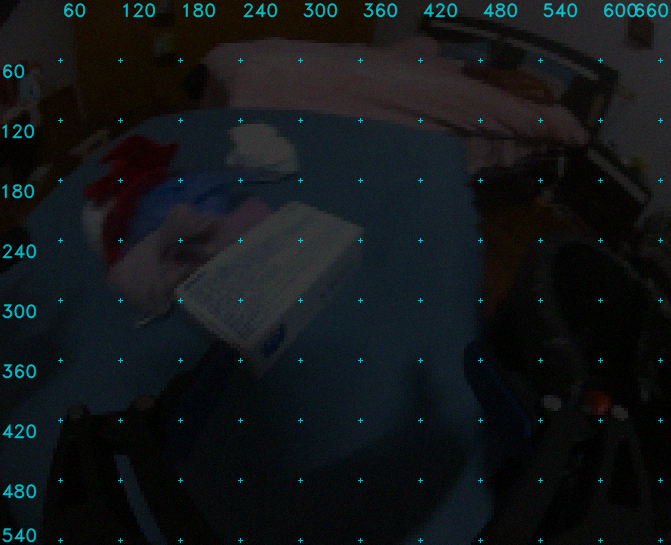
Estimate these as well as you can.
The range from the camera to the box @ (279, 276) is 13.8 cm.
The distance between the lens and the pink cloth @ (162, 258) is 13.0 cm.
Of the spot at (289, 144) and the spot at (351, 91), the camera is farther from the spot at (351, 91).
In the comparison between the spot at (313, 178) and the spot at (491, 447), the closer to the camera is the spot at (491, 447).
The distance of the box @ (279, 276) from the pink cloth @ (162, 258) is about 6.6 cm.
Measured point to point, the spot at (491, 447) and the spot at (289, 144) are 28.1 cm apart.
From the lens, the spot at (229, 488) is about 9.3 cm away.
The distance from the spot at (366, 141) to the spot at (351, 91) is 33.8 cm.
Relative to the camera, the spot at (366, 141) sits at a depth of 32.6 cm.
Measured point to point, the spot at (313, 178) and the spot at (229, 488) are 25.1 cm apart.
